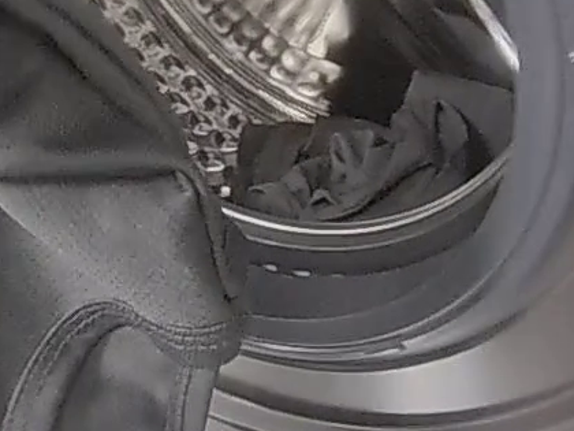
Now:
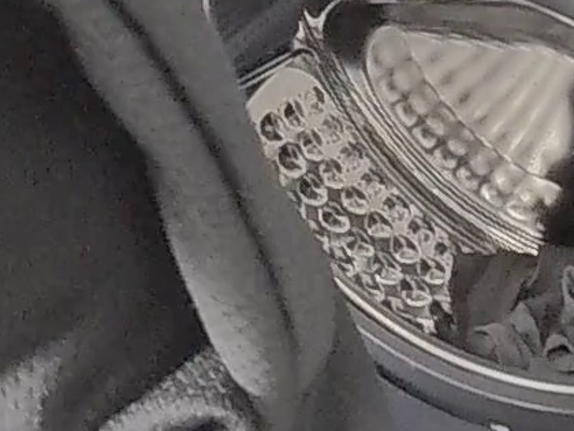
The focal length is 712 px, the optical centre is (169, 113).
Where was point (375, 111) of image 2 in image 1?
[173, 2]
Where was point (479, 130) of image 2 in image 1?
[266, 17]
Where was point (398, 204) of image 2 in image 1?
[194, 85]
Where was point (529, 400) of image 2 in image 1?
[294, 242]
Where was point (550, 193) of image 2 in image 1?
[331, 71]
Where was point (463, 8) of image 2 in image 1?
out of view
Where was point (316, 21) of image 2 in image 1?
out of view
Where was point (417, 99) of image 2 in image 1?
out of view
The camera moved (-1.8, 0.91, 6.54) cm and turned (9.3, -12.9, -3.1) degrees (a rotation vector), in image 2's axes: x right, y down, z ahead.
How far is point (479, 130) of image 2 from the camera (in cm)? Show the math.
Match in image 1: (266, 17)
Lens distortion: too large to triangulate
Depth ≈ 53.4 cm
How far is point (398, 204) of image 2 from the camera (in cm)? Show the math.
Match in image 1: (194, 85)
Lens distortion: too large to triangulate
Depth ≈ 55.5 cm
